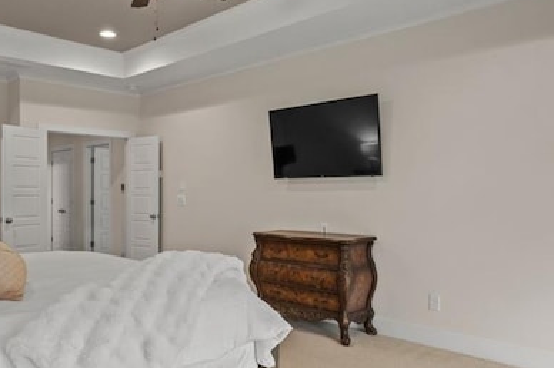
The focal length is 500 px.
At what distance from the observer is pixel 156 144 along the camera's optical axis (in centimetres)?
613

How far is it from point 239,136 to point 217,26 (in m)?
1.18

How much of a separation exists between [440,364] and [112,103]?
485 cm

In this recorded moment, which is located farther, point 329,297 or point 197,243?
point 197,243

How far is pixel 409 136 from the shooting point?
4.08 metres

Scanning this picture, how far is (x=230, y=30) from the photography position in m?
4.58

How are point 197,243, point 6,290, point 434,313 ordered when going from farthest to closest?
point 197,243 → point 434,313 → point 6,290

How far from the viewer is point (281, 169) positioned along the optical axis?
4.84m

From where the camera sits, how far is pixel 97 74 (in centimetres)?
561

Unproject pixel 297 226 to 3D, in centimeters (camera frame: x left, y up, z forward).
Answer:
(-19, -41, 478)

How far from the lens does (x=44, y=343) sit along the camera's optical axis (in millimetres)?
1571

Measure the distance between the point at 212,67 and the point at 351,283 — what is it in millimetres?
2766

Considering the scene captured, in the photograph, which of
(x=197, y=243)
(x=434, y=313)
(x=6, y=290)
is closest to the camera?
(x=6, y=290)

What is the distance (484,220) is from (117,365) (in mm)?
2868

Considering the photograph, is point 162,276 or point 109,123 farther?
point 109,123

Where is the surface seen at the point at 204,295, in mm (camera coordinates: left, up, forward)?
(324, -499, 2179)

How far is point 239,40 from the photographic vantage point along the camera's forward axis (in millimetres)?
4487

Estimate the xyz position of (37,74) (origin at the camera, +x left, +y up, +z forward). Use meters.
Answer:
(2.73, 1.24, 5.47)

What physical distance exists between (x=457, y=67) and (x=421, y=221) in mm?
1188

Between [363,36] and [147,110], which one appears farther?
[147,110]

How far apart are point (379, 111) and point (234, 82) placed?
5.99 ft

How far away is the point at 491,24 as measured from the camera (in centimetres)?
367

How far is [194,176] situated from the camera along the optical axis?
5803mm
